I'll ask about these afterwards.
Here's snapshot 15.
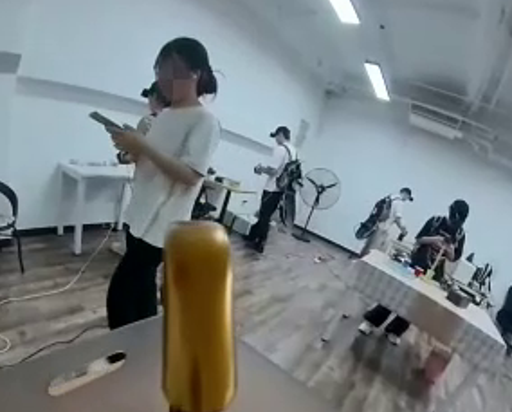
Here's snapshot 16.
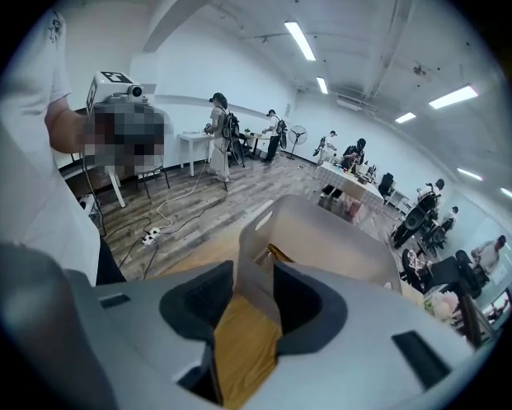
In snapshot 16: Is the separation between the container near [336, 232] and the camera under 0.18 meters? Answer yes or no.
No.

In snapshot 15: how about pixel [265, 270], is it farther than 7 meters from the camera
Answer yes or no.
No.

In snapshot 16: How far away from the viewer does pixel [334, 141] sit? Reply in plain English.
Roughly 4.17 meters from the viewpoint.

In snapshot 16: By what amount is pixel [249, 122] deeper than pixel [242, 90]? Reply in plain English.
The gap is 0.80 meters.

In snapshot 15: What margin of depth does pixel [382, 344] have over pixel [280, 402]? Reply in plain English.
My estimate is 2.20 meters.

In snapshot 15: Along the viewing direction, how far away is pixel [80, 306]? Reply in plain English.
Pixel [80, 306] sits about 1.47 meters away.

